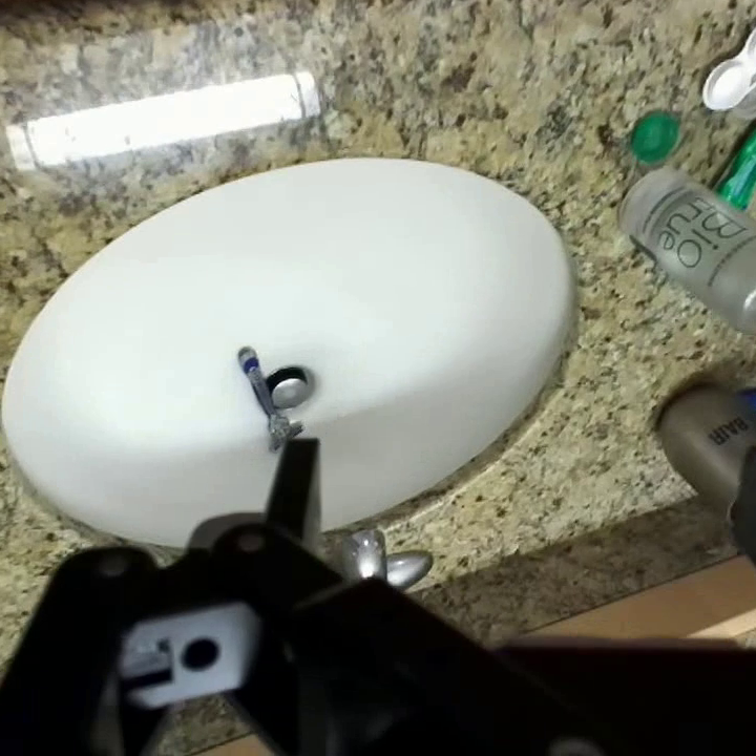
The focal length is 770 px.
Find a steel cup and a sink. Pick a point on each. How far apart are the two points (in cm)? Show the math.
Steel cup: at (718, 442), depth ≈ 65.7 cm
Sink: at (352, 272), depth ≈ 51.6 cm
Offset in the image plane ≈ 33.0 cm
Depth offset = 65.7 - 51.6 = 14.1 cm
Total distance = √(offset in the image plane² + depth offset²) = √(33.0² + 14.1²) = 35.9 cm
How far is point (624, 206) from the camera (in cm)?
55.1
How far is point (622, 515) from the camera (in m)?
0.801
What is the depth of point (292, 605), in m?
0.099
